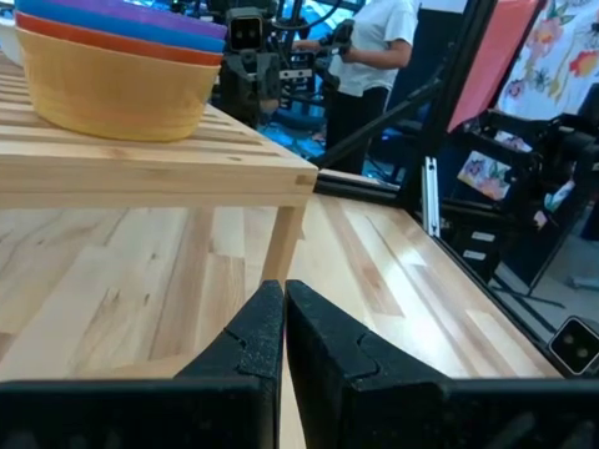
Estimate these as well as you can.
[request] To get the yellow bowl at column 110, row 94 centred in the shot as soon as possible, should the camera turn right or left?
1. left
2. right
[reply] 1.
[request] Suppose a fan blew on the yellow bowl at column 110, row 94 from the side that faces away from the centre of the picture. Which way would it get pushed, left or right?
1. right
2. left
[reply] 1.
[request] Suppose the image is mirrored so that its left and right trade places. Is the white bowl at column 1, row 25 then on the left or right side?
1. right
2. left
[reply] 1.
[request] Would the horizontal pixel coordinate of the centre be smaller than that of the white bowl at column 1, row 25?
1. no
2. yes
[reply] 1.
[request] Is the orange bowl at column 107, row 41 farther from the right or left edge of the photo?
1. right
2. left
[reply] 1.
